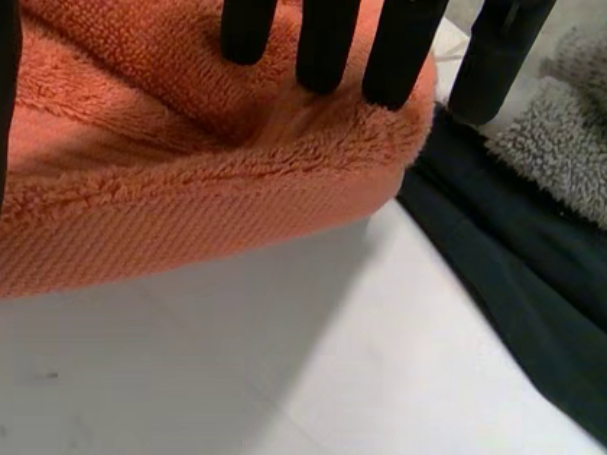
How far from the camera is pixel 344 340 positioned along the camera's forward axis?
0.553 feet

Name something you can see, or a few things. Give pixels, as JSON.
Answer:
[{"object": "folded towel", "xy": [188, 182]}]

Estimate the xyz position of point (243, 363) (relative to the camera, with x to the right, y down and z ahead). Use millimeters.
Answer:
(-15, 34, 140)

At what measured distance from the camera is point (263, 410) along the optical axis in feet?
0.443

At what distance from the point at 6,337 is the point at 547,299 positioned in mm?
180

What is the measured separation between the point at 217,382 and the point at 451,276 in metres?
0.124

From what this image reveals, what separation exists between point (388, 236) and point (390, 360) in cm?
5.9

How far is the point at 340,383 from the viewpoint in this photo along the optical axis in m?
0.156

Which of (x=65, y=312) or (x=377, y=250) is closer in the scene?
(x=65, y=312)

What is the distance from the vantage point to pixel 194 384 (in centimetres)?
12.8

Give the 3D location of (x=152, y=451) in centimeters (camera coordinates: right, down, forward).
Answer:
(-3.1, 4.6, 11.2)

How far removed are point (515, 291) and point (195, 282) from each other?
0.414ft

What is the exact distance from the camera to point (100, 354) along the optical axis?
11.8 cm

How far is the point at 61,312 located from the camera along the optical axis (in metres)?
0.119

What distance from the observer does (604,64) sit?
20.1 centimetres

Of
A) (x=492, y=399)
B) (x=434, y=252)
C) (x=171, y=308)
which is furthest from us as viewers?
(x=434, y=252)

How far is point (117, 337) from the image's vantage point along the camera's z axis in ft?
0.406

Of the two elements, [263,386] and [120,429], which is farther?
[263,386]
